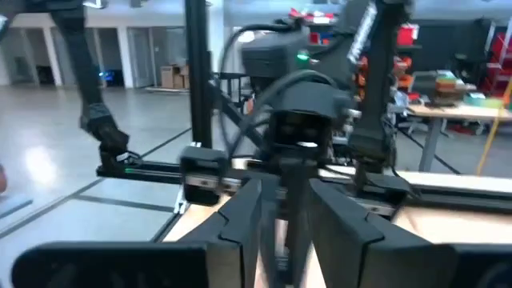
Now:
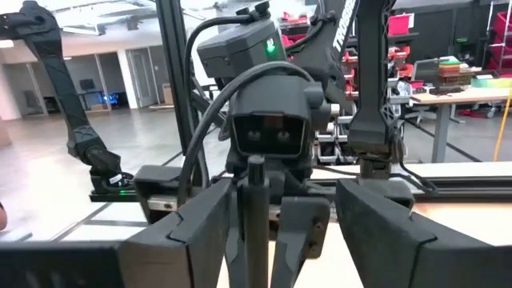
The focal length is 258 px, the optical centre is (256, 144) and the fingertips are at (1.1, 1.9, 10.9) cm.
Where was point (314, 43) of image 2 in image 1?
[333, 54]
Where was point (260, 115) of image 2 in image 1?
[298, 113]
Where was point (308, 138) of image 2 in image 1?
[327, 136]
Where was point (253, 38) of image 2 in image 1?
[292, 48]
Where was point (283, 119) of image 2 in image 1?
[315, 118]
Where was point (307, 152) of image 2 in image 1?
[326, 149]
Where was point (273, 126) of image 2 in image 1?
[303, 123]
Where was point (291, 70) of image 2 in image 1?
[323, 79]
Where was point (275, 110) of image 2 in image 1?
[310, 110]
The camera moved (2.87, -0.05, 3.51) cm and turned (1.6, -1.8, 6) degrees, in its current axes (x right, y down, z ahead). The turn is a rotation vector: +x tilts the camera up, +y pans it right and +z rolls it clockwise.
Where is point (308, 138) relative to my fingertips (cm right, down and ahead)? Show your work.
In image 1: (327, 136)
Lens distortion: small
With the camera's turn undone = (327, 136) rotated by (-1.6, 1.8, -6) degrees = (335, 135)
Disparity in x = 335 - 308 = 27 px
Pixels from centre = 335 - 256 = 79 px
Depth = (focal length * move right - pixels from centre * move ahead) / disparity = (258 * 2.87 - 79 * 3.51) / 27 = (740.46 - 277.29) / 27 = 463.17 / 27 = 17.2 cm
Right of the camera = (x - centre x) * depth / focal length = (308 - 256) * 17.2 / 258 = 3.5 cm
Down from the camera = (y - centre y) * depth / focal length = (138 - 144) * 17.2 / 258 = -0.4 cm
Offset = (right, down, depth) - fingertips = (3.5, -0.4, 17.2) - (1.1, 1.9, 10.9) = (2.4, -2.3, 6.3) cm
Between the fingers? no
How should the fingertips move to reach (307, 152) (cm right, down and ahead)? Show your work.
In image 1: (326, 149)
Lens distortion: small
With the camera's turn undone = (326, 149) rotated by (-1.6, 1.8, -6) degrees = (335, 148)
Disparity in x = 335 - 307 = 28 px
Pixels from centre = 335 - 256 = 79 px
Depth = (focal length * move right - pixels from centre * move ahead) / disparity = (258 * 2.87 - 79 * 3.51) / 28 = (740.46 - 277.29) / 28 = 463.17 / 28 = 16.5 cm
Right of the camera = (x - centre x) * depth / focal length = (307 - 256) * 16.5 / 258 = 3.3 cm
Down from the camera = (y - centre y) * depth / focal length = (152 - 144) * 16.5 / 258 = 0.5 cm
Offset = (right, down, depth) - fingertips = (3.3, 0.5, 16.5) - (1.1, 1.9, 10.9) = (2.2, -1.4, 5.6) cm
Between the fingers? no
